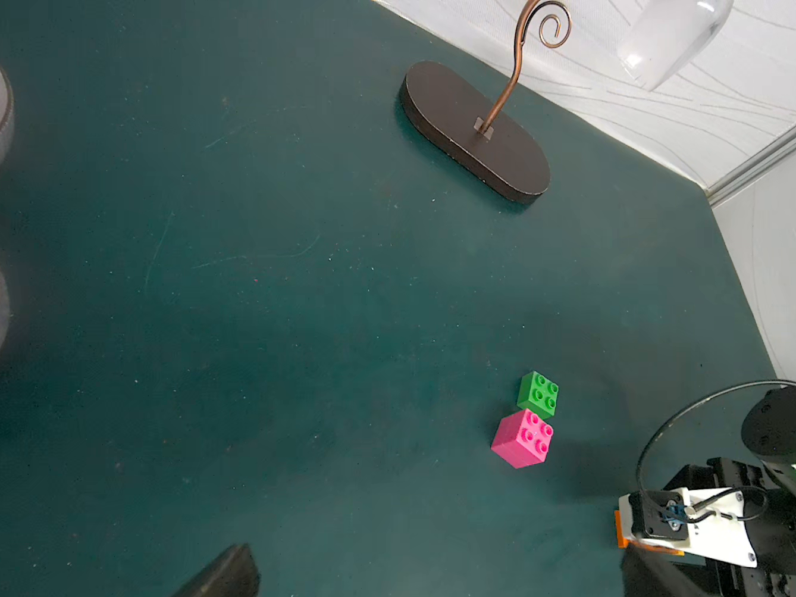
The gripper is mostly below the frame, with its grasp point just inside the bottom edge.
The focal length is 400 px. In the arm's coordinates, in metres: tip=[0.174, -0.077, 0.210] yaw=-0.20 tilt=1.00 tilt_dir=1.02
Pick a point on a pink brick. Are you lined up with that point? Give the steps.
Pink brick: at (521, 442)
Where the gripper would land if it went straight down: (295, 558)
Error right in the picture ≈ 0.160 m
Error up in the picture ≈ 0.077 m
Picture right, in the arm's axes = (cos(yaw), sin(yaw)) = (cos(-0.20), sin(-0.20)) = (0.980, -0.199)
Picture up, in the arm's axes = (-sin(yaw), cos(yaw)) = (0.199, 0.980)
Move = error right · picture right + error up · picture up = 0.160 · (0.980, -0.199) + 0.077 · (0.199, 0.980) = (0.172, 0.044) m
Target = tip + move = (0.174, -0.077) + (0.172, 0.044) = (0.346, -0.033) m
Distance to move = √(0.172² + 0.044²) = 0.178 m
Lined up (within 0.02 m)? 0.178 ≥ 0.02, so no
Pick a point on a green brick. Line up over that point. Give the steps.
Green brick: at (537, 388)
Where the gripper would land if it went straight down: (295, 558)
Error right in the picture ≈ 0.199 m
Error up in the picture ≈ 0.133 m
Picture right, in the arm's axes = (cos(yaw), sin(yaw)) = (cos(-0.20), sin(-0.20)) = (0.980, -0.199)
Picture up, in the arm's axes = (-sin(yaw), cos(yaw)) = (0.199, 0.980)
Move = error right · picture right + error up · picture up = 0.199 · (0.980, -0.199) + 0.133 · (0.199, 0.980) = (0.221, 0.091) m
Target = tip + move = (0.174, -0.077) + (0.221, 0.091) = (0.395, 0.014) m
Distance to move = √(0.221² + 0.091²) = 0.239 m
Lined up before moving (within 0.02 m)? 0.239 ≥ 0.02, so no
